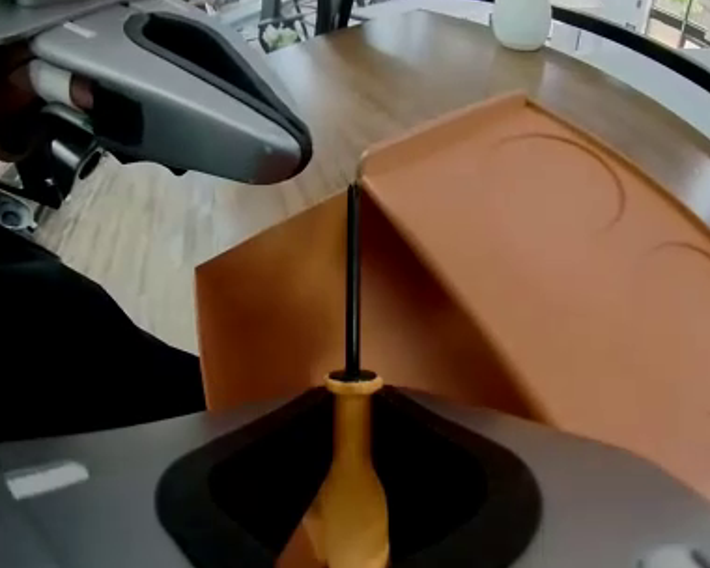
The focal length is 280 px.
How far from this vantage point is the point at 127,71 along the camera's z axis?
6.0cm

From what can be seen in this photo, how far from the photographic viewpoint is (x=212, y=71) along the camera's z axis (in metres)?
0.10

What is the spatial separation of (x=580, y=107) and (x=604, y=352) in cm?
34.5

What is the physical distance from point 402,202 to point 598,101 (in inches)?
14.29

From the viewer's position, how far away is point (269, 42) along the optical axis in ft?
3.21

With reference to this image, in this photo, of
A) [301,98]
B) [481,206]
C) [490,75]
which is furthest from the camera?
[301,98]

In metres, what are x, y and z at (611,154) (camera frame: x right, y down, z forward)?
(0.156, -0.074, 0.124)

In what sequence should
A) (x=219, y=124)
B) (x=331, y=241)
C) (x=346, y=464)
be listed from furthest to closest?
(x=331, y=241) > (x=346, y=464) > (x=219, y=124)

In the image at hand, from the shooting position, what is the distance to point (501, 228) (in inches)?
5.01

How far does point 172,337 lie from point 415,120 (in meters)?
1.43

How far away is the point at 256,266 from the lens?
7.04 inches

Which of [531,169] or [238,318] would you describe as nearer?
[531,169]

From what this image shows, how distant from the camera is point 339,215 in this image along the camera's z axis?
7.02 inches

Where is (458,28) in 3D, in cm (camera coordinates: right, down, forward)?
(22.5, -54.0, 44.4)

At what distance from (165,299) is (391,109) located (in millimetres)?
1539

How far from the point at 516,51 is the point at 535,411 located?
555 millimetres

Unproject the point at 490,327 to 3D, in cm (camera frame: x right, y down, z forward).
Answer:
(5.5, 1.9, 11.0)

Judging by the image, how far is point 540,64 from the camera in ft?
1.04

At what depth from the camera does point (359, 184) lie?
0.16 metres

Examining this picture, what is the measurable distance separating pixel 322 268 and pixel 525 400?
0.14 metres

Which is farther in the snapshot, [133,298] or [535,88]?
[133,298]

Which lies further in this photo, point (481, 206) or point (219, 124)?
point (481, 206)

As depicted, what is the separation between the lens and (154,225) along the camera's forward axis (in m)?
1.73
